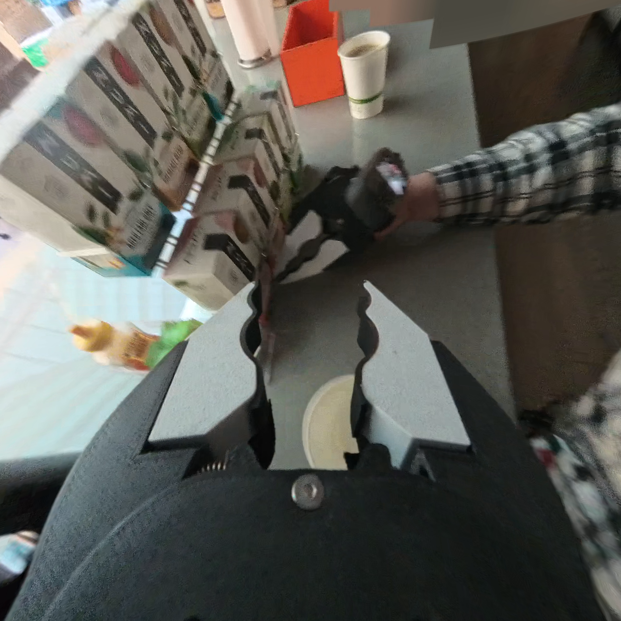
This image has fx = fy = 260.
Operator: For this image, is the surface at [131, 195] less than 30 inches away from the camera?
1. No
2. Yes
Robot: 2. Yes
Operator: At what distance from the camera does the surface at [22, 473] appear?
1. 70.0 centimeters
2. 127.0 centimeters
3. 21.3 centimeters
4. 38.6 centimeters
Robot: 3. 21.3 centimeters
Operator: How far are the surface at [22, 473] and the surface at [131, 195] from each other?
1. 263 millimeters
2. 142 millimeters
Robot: 1. 263 millimeters
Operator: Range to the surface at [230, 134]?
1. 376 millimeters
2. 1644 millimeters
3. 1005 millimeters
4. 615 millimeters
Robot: 1. 376 millimeters
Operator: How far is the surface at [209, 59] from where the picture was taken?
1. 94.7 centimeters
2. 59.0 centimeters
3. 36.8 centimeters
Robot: 3. 36.8 centimeters
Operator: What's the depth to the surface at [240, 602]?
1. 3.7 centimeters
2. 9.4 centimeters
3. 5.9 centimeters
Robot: 1. 3.7 centimeters
